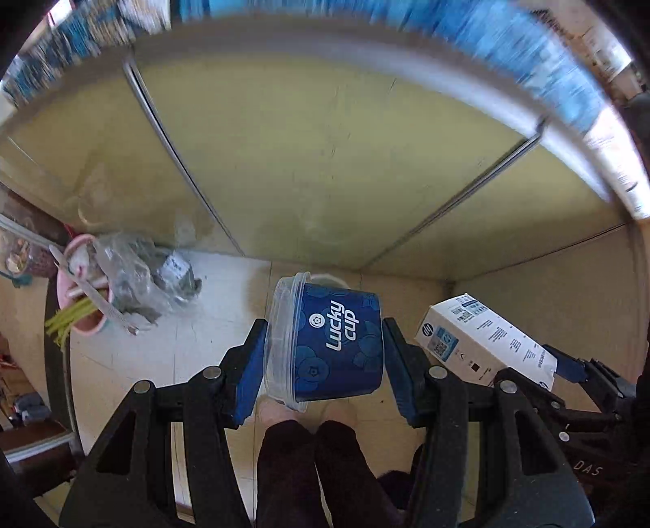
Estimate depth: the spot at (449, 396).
6 centimetres
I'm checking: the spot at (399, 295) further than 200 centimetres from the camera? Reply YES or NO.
NO
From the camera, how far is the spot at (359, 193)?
31 centimetres
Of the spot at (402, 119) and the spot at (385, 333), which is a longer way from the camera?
the spot at (402, 119)
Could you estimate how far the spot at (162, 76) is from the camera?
12 centimetres
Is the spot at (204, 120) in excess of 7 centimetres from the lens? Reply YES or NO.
YES
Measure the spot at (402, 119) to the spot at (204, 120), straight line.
17 centimetres
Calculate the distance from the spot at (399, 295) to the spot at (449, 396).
72 centimetres
